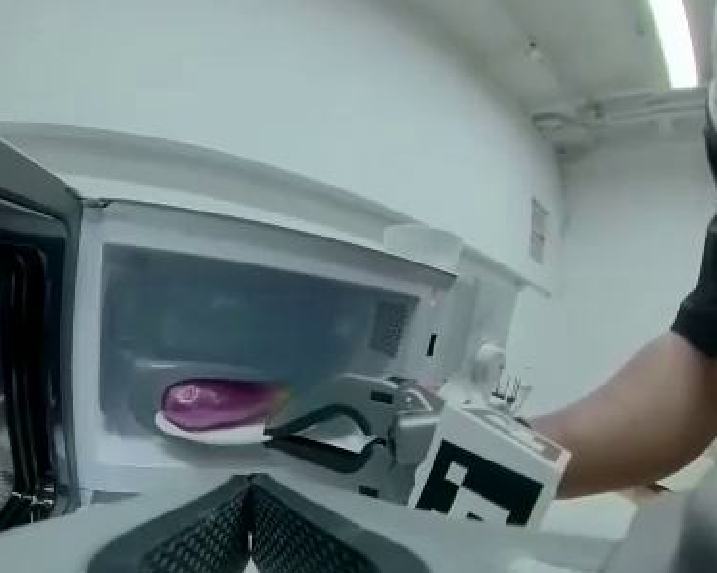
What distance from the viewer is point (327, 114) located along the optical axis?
4.581 ft

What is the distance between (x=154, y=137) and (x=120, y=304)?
0.992m

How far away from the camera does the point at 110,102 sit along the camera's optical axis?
808 millimetres

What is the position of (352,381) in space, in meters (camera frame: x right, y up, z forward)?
(-0.002, -0.065, 0.198)

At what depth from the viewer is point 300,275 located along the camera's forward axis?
231 mm

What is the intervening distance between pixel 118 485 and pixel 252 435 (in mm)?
128

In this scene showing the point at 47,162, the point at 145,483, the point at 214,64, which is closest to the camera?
the point at 145,483

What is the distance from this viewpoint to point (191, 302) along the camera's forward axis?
0.413 metres

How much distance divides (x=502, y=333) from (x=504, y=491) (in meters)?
0.247

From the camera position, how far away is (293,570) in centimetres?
6.2

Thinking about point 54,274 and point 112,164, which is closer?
point 54,274

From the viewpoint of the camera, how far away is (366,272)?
263 millimetres

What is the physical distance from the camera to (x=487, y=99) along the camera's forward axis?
2282 millimetres

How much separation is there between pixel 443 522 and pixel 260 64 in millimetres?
1628

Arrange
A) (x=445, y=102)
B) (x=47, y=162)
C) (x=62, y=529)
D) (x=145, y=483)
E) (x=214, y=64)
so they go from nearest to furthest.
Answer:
(x=62, y=529)
(x=145, y=483)
(x=47, y=162)
(x=214, y=64)
(x=445, y=102)

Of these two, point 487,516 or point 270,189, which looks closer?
point 487,516

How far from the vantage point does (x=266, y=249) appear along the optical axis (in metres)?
0.210

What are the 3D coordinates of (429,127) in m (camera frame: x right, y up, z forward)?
(0.483, 0.985, 1.837)

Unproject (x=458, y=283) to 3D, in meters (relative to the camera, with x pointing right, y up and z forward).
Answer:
(0.106, 0.004, 0.322)

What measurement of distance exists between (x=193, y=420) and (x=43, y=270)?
0.571ft

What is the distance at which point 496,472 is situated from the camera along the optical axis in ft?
0.378

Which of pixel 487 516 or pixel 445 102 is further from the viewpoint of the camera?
pixel 445 102

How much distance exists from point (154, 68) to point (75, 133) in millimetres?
434
